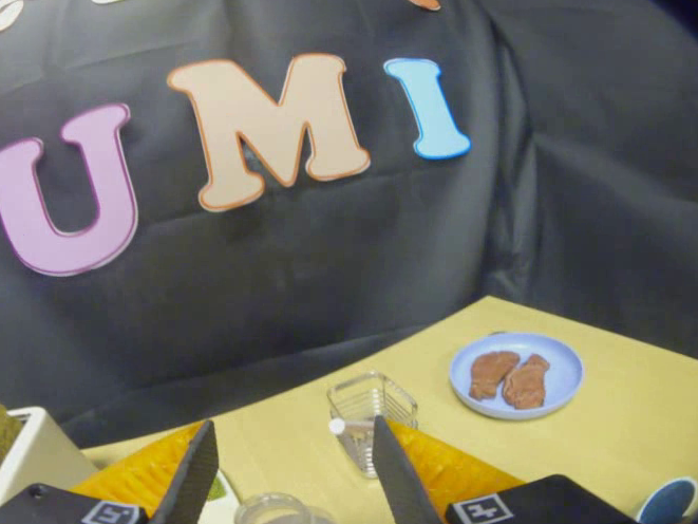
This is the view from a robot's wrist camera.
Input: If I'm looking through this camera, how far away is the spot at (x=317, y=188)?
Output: About 24.1 in
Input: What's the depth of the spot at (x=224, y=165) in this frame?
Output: About 20.9 in
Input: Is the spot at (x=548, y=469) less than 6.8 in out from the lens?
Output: Nope
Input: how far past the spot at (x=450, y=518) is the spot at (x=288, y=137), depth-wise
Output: About 20.3 in
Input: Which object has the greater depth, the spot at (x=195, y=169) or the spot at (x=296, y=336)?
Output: The spot at (x=296, y=336)
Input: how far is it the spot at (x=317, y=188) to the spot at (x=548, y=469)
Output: About 23.5 in
